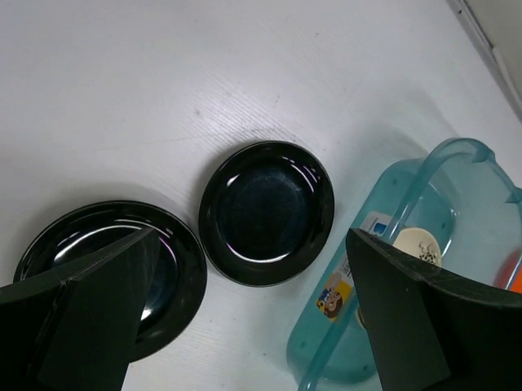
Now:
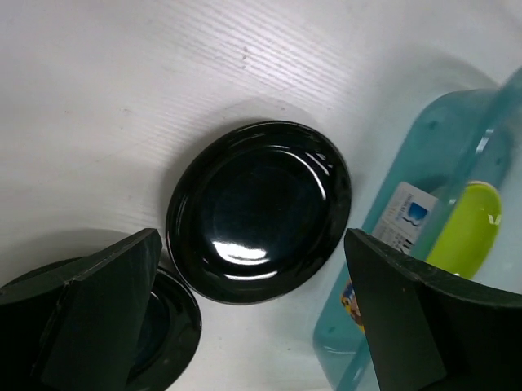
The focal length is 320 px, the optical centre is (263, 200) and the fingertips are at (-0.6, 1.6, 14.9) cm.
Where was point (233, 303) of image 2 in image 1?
[234, 279]
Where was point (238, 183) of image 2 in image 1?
[256, 183]
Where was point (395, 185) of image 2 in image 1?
[366, 213]
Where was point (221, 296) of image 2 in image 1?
[226, 270]
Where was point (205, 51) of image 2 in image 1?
[254, 91]
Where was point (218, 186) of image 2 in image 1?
[242, 181]
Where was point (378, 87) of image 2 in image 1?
[358, 144]
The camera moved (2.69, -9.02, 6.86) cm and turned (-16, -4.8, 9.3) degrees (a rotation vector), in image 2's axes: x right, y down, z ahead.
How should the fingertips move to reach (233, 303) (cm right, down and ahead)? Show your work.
Match in image 1: (234, 279)
Lens distortion: small
With the camera's turn undone = (234, 279) rotated by (16, 4.8, -9.3) degrees = (267, 190)
Parallax in y = 190 - 303 = -113 px
Pixels from centre = 190 - 200 = -10 px
Depth = (focal length * move down - pixels from centre * move ahead) / parallax = (320 * (-9.02) - (-10) * 6.86) / (-113) = (-2886.4 - (-68.6)) / (-113) = -2817.8 / (-113) = 24.9 cm
Right of the camera = (x - centre x) * depth / focal length = (233 - 263) * 24.9 / 320 = -2.3 cm
Down from the camera = (y - centre y) * depth / focal length = (303 - 200) * 24.9 / 320 = 8.0 cm
Offset = (right, down, depth) - fingertips = (-2.3, 8.0, 24.9) - (-0.6, 1.6, 14.9) = (-1.7, 6.4, 10.0) cm
Is that point where the fingertips would close? no
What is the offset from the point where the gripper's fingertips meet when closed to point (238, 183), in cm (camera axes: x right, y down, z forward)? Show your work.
Match in image 1: (256, 183)
Lens distortion: small
With the camera's turn undone = (256, 183) rotated by (16, 4.8, -9.3) degrees = (273, 89)
Parallax in y = 89 - 183 = -94 px
Pixels from centre = 89 - 200 = -111 px
Depth = (focal length * move down - pixels from centre * move ahead) / parallax = (320 * (-9.02) - (-111) * 6.86) / (-94) = (-2886.4 - (-761.46)) / (-94) = -2124.94 / (-94) = 22.6 cm
Right of the camera = (x - centre x) * depth / focal length = (238 - 263) * 22.6 / 320 = -1.8 cm
Down from the camera = (y - centre y) * depth / focal length = (183 - 200) * 22.6 / 320 = -1.2 cm
Offset = (right, down, depth) - fingertips = (-1.8, -1.2, 22.6) - (-0.6, 1.6, 14.9) = (-1.2, -2.8, 7.7) cm
Is that point where the fingertips would close? no
